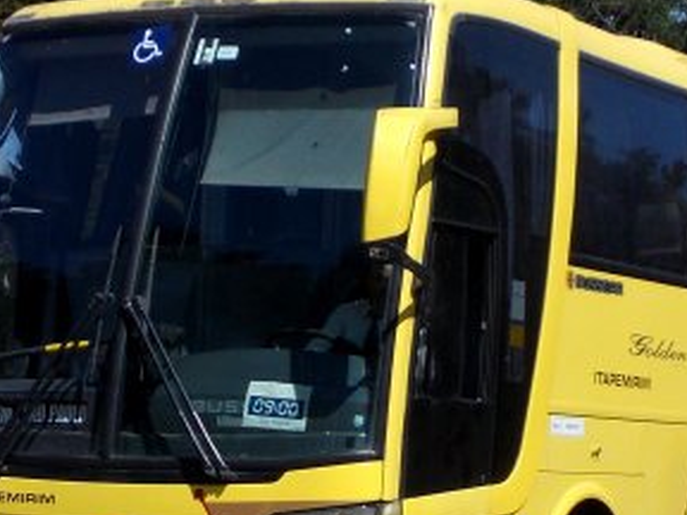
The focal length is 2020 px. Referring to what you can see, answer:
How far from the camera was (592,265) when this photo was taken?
10.5 metres

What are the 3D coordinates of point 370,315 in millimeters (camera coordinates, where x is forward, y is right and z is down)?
(8999, 122, 260)

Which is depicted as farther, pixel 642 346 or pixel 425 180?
pixel 642 346

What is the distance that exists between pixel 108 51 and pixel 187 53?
19.0 inches

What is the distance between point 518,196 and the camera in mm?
9851

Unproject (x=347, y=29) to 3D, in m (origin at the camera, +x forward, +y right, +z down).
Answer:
(9.49, 0.02, -1.06)

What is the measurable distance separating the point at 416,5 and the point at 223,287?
159 centimetres

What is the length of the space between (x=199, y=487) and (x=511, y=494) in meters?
1.61

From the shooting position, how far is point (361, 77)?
938cm

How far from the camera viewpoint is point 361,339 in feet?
29.4

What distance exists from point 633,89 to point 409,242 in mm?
2690

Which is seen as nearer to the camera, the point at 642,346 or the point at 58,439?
the point at 58,439

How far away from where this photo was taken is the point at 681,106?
11.8m

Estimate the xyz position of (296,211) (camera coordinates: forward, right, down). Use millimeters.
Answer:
(9195, -210, -210)

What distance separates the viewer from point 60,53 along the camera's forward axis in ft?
33.0

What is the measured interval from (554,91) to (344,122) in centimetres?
148

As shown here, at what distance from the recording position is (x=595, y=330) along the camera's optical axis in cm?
1045

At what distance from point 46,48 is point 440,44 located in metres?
2.05

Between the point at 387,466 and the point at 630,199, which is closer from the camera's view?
the point at 387,466

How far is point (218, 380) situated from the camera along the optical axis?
9.05m

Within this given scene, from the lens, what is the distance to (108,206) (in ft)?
31.1
